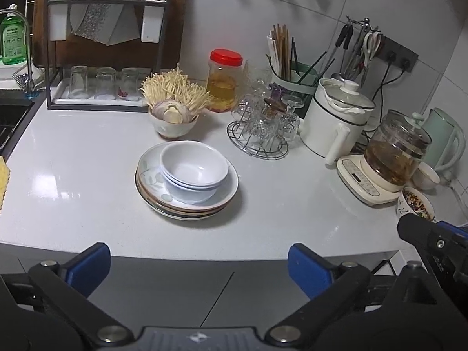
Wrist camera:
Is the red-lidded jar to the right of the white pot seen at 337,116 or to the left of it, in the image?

Left.

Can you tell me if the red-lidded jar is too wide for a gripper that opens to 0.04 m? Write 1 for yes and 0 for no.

1

